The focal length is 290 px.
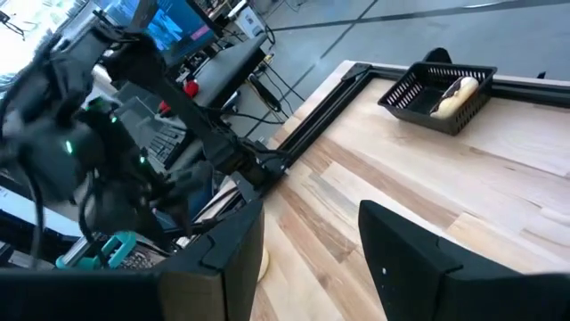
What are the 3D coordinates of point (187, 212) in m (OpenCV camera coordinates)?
(-0.137, 0.070, 0.404)

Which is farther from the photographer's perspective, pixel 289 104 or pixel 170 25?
pixel 289 104

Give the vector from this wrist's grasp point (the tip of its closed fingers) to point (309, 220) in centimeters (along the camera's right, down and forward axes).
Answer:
(3.4, 9.2, 43.8)

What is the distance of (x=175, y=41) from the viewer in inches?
40.79

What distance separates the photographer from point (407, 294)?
2.86 inches

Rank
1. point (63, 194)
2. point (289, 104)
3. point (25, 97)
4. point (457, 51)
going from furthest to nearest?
point (289, 104)
point (457, 51)
point (25, 97)
point (63, 194)

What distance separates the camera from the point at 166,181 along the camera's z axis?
1.273ft

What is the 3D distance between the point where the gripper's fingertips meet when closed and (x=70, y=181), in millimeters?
277

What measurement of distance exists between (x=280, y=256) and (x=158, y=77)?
411 mm

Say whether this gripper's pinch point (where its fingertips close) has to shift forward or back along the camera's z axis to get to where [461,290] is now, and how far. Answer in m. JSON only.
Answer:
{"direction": "back", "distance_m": 0.056}

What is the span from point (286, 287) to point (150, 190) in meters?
0.272

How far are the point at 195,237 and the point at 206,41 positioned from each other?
1.940 ft

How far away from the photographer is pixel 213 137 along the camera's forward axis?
0.604 metres

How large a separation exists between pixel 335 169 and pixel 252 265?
0.517 meters

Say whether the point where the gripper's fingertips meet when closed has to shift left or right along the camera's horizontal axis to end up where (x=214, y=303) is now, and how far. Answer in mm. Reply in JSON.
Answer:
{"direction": "left", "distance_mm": 24}

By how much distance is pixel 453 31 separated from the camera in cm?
209.5

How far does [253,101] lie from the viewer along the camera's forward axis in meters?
3.459

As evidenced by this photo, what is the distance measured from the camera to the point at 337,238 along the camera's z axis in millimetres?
484

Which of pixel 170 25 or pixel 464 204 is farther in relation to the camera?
pixel 170 25

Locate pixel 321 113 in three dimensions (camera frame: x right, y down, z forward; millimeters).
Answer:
(91, -121, 726)

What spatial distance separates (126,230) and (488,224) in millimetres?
458

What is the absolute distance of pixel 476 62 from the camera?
69.84 inches

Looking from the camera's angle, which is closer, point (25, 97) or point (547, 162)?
point (25, 97)

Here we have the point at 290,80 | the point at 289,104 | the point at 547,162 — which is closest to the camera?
the point at 547,162

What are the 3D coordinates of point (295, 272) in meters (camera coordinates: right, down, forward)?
(0.016, 0.188, 0.493)

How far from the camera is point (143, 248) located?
20.78 inches

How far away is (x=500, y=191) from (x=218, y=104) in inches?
33.90
